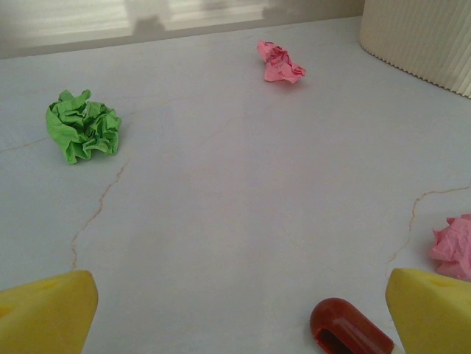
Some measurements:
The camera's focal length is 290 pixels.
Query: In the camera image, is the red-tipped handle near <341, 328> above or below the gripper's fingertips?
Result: The red-tipped handle near <341, 328> appears below the gripper's fingertips in the camera image.
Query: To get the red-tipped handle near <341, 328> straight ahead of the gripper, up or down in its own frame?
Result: Move down.
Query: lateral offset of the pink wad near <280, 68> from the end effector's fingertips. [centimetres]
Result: Should be 3.9 cm to the right.
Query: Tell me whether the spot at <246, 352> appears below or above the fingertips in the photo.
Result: In the photo, the spot at <246, 352> is below the fingertips.
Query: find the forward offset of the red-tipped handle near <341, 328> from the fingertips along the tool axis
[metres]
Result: About 0.013 m, forward only.
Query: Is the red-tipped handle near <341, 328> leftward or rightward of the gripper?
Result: Right, judging by the image.
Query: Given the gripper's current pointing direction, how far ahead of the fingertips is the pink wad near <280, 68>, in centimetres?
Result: Close to 21.8 cm.
